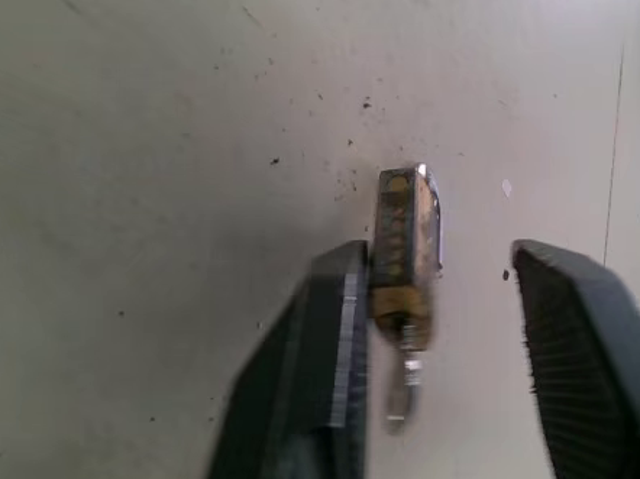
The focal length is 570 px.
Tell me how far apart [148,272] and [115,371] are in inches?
0.56

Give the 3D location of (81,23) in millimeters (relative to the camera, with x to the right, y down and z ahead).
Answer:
(-32, -29, 78)

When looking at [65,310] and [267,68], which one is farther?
[267,68]

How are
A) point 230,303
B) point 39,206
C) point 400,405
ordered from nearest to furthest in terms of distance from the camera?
point 39,206
point 230,303
point 400,405

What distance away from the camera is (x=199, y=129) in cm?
9.1

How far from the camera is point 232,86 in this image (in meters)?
0.097

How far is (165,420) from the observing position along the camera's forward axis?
0.085 m

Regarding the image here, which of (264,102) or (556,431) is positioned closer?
(556,431)

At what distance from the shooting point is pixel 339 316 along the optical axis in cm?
7.4

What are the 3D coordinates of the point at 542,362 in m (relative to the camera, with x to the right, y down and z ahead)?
(0.032, 0.018, 0.080)

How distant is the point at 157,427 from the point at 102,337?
0.016 metres

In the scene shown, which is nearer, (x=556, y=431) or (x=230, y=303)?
(x=556, y=431)

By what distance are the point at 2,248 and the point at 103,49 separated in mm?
30

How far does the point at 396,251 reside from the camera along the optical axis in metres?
0.093

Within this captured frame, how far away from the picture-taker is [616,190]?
270 mm

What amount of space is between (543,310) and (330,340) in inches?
1.29

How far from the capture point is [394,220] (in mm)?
96

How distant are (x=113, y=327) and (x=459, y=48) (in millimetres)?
120

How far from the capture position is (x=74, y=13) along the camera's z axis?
0.077 metres

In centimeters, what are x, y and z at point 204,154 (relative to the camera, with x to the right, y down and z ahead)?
(-1.8, -1.4, 9.2)

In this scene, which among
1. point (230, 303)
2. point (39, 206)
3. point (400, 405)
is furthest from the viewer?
point (400, 405)

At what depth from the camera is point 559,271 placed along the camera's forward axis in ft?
0.253

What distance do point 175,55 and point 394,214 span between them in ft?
0.142
